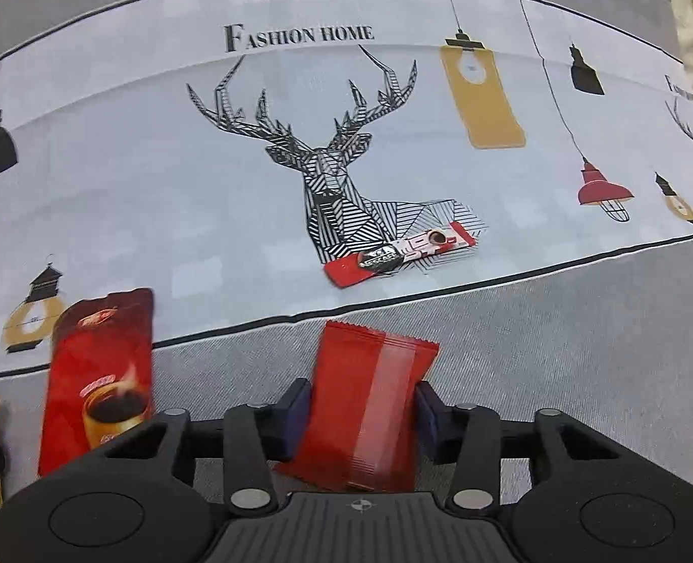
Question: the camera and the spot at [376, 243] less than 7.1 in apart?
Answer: Nope.

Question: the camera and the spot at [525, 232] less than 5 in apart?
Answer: Nope.

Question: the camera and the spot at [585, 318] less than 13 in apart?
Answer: Yep.

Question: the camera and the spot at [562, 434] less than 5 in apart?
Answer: Yep.

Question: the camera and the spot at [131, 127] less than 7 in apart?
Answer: Nope.

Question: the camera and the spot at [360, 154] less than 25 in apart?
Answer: Yep.

